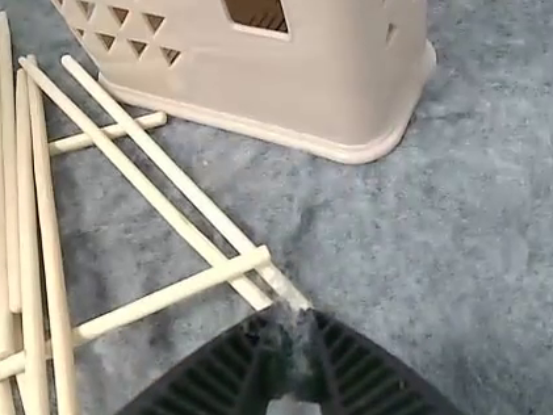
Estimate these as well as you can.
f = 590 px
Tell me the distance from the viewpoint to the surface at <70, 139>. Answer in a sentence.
I'd estimate 251 millimeters.
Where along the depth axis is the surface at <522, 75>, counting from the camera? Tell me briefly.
Around 215 millimeters.
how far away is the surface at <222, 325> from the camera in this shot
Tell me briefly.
Somewhere near 193 millimeters.
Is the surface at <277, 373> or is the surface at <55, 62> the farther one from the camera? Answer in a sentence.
The surface at <55, 62> is the more distant one.
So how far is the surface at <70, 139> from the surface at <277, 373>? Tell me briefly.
165 millimeters
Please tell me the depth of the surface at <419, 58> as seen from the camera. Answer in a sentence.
The surface at <419, 58> sits about 222 millimeters away.
